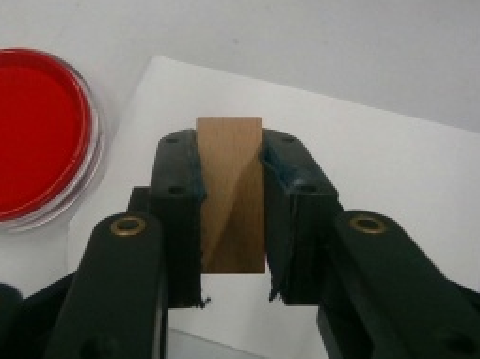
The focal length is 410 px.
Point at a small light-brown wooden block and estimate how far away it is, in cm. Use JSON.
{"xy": [230, 194], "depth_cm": 10.2}
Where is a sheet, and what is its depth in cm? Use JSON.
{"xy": [388, 183], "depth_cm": 16.4}
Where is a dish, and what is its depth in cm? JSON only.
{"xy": [2, 134], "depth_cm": 16.6}
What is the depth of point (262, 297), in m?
0.155
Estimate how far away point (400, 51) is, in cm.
18.0
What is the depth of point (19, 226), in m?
0.164
